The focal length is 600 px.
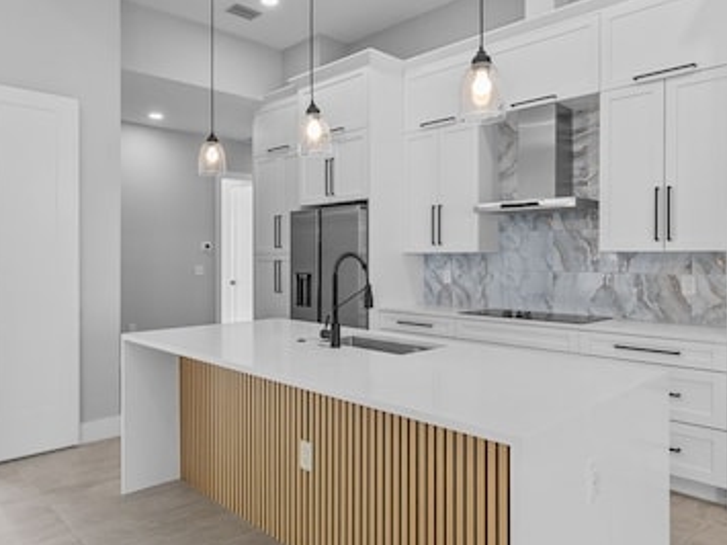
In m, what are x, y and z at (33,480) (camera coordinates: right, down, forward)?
(-1.83, 1.15, 3.18)

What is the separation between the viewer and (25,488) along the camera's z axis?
10.1 feet

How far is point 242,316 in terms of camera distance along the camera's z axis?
8.05 meters

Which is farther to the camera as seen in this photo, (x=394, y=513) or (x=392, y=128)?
(x=392, y=128)

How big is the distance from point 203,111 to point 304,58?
3.90 ft

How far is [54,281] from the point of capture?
3697 mm

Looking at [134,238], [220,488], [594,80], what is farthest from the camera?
[134,238]

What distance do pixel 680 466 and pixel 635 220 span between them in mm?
1305

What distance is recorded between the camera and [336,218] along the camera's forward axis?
469 centimetres

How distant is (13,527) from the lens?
2612 mm

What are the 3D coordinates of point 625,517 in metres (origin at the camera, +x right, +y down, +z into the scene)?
(0.75, 0.71, 1.81)

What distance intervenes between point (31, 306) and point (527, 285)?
10.9 feet

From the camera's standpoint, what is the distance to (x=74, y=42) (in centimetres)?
382

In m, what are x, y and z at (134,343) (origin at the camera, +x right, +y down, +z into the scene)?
(-1.16, 0.35, 2.91)

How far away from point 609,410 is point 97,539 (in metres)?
2.14

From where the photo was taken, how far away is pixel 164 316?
717 cm

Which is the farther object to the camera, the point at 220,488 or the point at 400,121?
the point at 400,121

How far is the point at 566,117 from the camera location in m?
3.98

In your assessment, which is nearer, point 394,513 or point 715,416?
point 394,513

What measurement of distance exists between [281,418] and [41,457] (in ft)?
6.46

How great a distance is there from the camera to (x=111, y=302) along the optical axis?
4.06m

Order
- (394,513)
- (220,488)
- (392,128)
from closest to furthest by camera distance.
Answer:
(394,513), (220,488), (392,128)

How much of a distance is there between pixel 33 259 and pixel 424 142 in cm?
283
